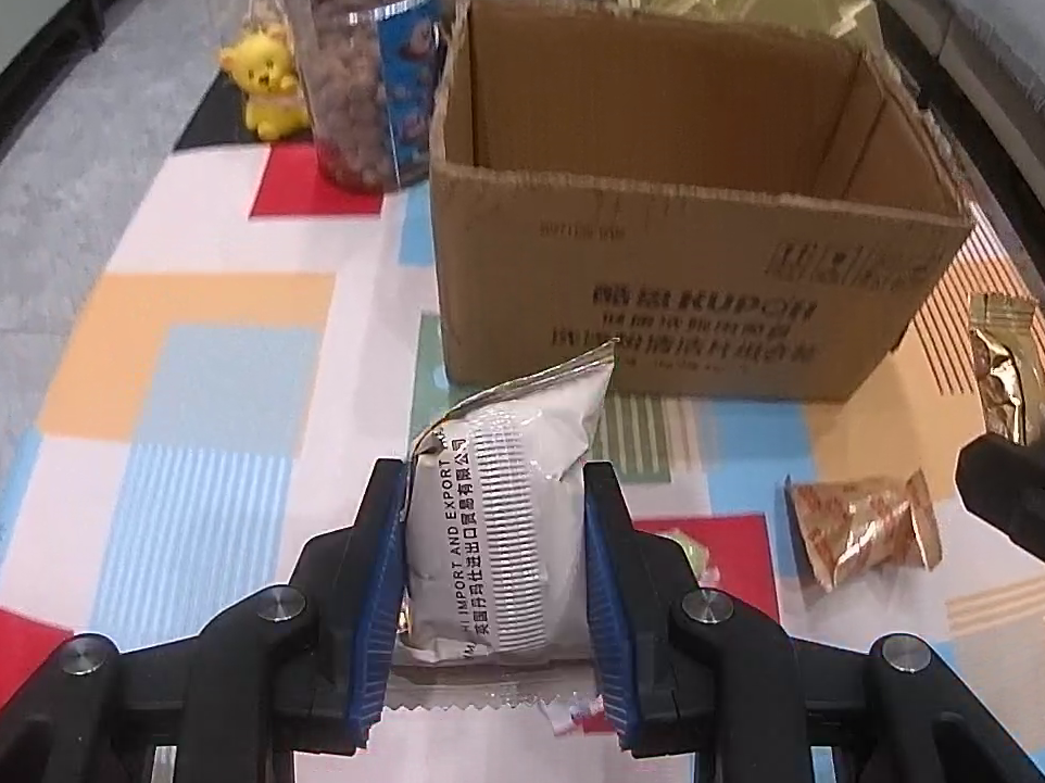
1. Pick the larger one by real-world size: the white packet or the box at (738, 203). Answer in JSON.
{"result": "box"}
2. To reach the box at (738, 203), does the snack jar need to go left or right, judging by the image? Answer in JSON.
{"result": "right"}
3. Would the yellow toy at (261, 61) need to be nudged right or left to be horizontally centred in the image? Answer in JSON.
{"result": "right"}
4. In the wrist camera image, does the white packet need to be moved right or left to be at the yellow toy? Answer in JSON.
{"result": "left"}
